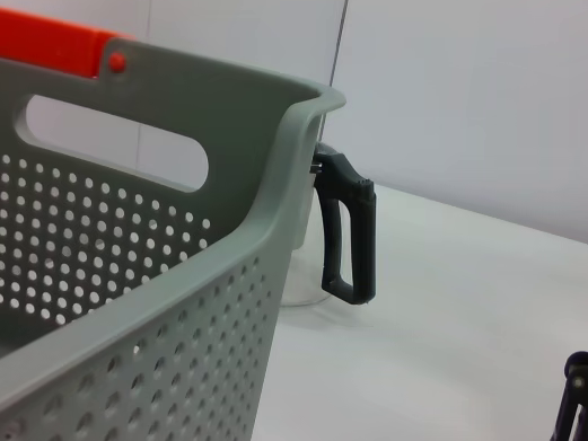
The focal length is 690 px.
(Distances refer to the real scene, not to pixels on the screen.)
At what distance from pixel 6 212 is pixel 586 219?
675 mm

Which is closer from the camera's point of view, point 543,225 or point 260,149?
point 260,149

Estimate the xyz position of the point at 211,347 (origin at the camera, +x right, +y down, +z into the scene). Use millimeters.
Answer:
(-26, 41, 217)

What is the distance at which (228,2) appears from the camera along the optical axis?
0.661m

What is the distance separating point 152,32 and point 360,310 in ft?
0.961

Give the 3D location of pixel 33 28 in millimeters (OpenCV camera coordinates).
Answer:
(-128, -95, 340)

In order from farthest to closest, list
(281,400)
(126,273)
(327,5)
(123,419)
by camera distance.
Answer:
(327,5)
(281,400)
(126,273)
(123,419)

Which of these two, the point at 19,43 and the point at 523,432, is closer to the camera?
the point at 19,43

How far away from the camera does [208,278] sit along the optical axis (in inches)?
7.04

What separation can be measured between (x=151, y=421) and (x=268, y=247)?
77 mm

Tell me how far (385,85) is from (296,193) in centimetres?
64.5

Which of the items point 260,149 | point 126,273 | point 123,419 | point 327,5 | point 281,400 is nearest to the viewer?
point 123,419

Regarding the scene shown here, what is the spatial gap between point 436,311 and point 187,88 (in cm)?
32.1

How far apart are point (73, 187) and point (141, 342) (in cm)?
20.3

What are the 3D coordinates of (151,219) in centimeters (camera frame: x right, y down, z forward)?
(-7.1, -0.1, 33.9)

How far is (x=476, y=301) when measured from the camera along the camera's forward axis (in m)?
0.590

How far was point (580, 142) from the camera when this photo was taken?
2.644ft

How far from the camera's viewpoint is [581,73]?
0.786 meters

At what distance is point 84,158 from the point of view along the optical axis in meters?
0.353

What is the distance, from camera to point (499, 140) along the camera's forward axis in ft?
2.745

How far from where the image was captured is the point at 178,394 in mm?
201

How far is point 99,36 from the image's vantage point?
0.332 meters

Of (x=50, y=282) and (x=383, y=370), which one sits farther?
(x=383, y=370)
